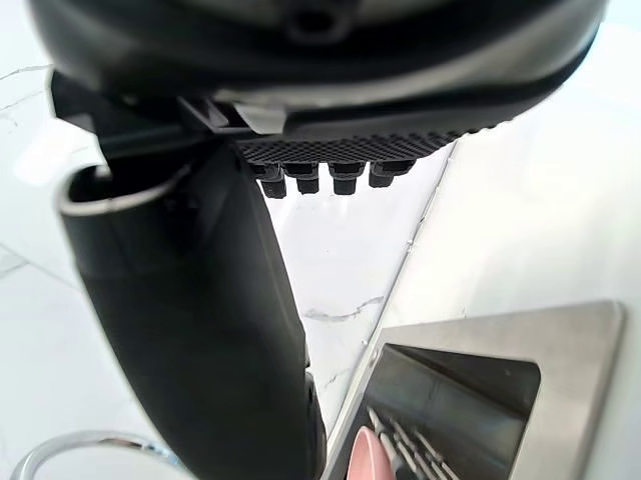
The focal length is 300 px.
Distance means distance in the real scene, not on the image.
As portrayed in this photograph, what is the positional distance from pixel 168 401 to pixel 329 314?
0.47m

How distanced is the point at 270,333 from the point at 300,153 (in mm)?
47

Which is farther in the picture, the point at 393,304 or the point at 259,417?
the point at 393,304

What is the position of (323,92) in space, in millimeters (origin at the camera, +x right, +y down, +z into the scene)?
(0, -27, 55)

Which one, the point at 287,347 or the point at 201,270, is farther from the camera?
the point at 287,347

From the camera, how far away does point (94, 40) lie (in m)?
0.04

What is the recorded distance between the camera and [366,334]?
51.9cm

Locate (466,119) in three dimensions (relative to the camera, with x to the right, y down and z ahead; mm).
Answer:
(28, -25, 61)

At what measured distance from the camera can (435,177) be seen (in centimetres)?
58.7

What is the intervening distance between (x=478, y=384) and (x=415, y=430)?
0.250 feet

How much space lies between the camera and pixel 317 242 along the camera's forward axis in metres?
0.56

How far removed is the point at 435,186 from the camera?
58.1cm

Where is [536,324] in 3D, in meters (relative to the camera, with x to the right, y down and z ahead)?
(0.082, 0.032, 0.116)

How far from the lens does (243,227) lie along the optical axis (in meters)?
0.07

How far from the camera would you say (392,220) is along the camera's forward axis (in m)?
0.57

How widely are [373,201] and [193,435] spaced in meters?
0.54

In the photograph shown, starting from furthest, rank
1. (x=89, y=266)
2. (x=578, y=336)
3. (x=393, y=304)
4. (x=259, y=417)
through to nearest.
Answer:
(x=393, y=304) → (x=578, y=336) → (x=259, y=417) → (x=89, y=266)

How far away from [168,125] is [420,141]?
2.14 inches

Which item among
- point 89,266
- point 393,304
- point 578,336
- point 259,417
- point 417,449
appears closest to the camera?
point 89,266

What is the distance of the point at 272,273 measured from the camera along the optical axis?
7.6cm

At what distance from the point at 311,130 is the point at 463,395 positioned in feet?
0.47

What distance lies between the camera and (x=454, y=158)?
1.832ft

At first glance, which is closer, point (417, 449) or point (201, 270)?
point (201, 270)
